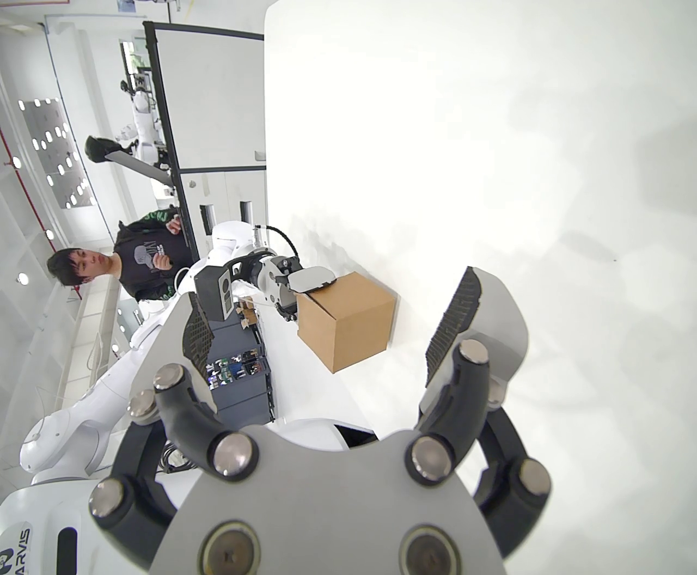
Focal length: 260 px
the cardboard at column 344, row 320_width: 5.2 in
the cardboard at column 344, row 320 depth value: 10.7 in
